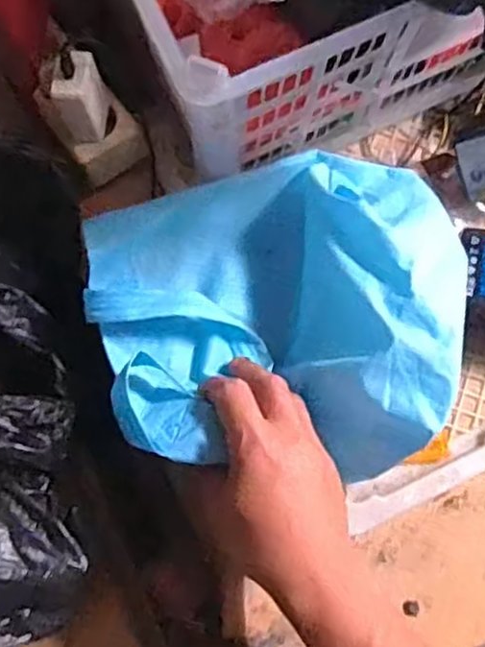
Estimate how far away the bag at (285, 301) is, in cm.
49.9
